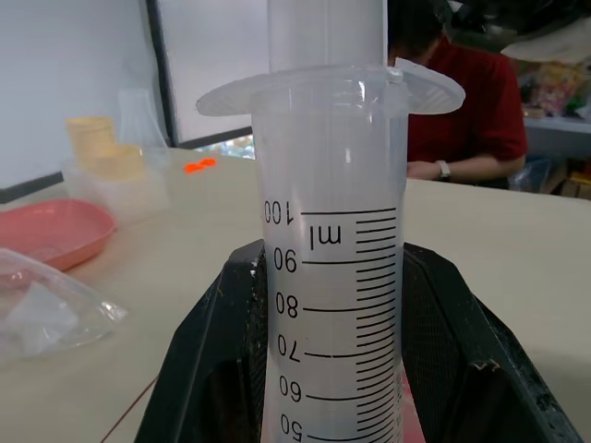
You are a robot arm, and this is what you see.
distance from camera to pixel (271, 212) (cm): 8
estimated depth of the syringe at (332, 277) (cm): 8
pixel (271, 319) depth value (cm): 9
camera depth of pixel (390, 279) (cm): 8
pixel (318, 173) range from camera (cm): 8
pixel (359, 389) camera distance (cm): 8
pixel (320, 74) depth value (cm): 7
